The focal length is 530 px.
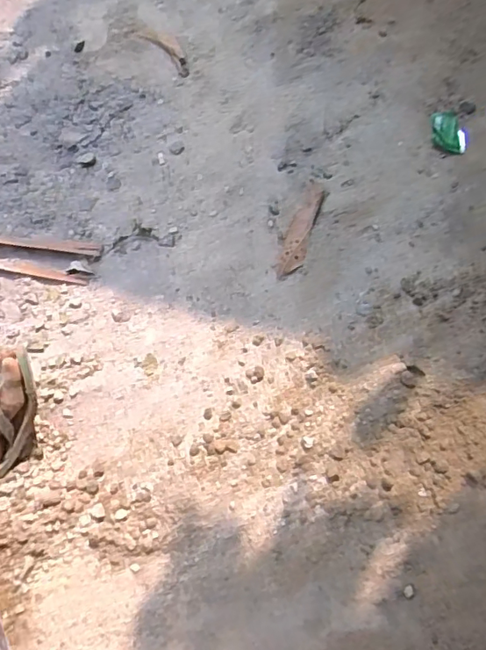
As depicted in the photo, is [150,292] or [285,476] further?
[150,292]

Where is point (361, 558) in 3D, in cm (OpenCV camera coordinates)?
(19.2, 37.5, 85.7)

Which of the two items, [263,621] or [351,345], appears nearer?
[263,621]

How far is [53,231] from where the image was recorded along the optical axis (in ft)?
3.693

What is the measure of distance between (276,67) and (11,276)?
787 millimetres

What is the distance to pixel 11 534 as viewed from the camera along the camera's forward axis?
881 millimetres

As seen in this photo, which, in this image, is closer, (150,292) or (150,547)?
(150,547)

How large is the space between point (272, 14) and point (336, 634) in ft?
4.479

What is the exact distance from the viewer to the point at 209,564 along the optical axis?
0.880 m

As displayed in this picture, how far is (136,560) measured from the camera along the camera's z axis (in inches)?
35.03

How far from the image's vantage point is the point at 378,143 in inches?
44.43

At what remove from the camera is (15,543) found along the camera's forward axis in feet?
2.892

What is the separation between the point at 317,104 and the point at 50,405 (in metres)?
0.860

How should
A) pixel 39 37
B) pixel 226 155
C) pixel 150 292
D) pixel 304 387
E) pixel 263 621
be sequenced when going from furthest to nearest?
pixel 39 37
pixel 226 155
pixel 150 292
pixel 304 387
pixel 263 621

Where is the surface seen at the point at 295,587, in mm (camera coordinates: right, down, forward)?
(84, 421, 856)

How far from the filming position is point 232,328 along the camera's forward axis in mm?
1016

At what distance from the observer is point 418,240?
1.026m

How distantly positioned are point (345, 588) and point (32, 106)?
1206 millimetres

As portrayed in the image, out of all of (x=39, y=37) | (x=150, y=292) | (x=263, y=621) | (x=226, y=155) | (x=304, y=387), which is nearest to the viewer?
(x=263, y=621)

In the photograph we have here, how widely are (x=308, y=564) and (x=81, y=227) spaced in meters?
0.797

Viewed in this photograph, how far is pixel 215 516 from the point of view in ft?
2.934

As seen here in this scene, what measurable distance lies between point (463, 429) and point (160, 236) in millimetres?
692

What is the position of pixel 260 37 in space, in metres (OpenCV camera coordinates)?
(0.043, -0.716, 1.308)
